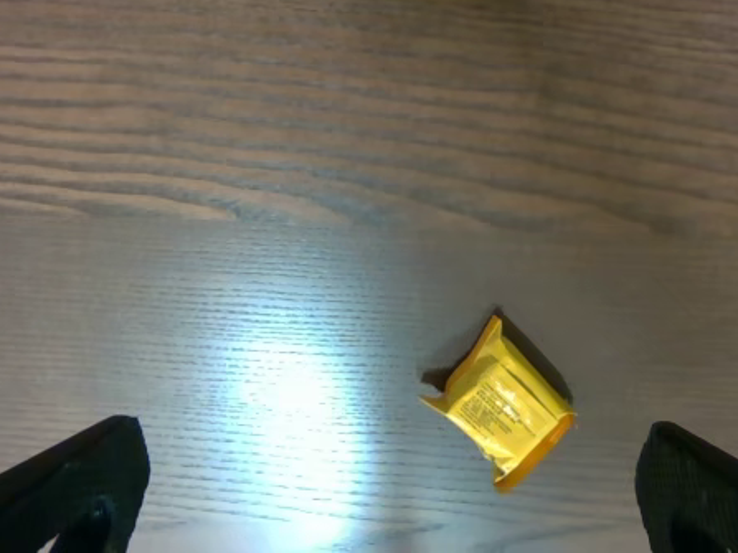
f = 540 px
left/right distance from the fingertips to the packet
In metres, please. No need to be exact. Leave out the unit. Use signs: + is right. 0.06
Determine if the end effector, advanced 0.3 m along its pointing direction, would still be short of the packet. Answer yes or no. No
